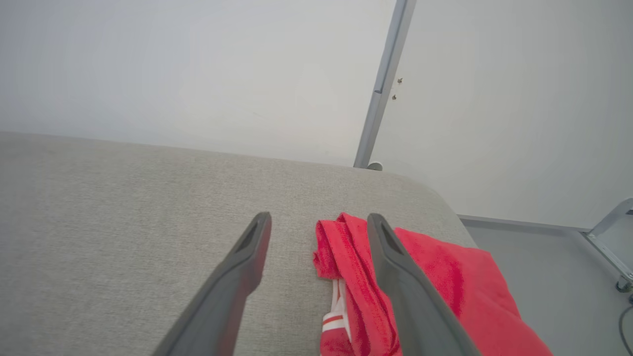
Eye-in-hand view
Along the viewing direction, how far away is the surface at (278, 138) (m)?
0.59 meters
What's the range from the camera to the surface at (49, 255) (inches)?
9 inches
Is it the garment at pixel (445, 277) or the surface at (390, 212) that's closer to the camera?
The garment at pixel (445, 277)
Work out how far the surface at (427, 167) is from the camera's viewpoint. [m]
0.76 meters
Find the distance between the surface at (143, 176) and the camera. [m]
0.33 meters
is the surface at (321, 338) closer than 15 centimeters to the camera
No
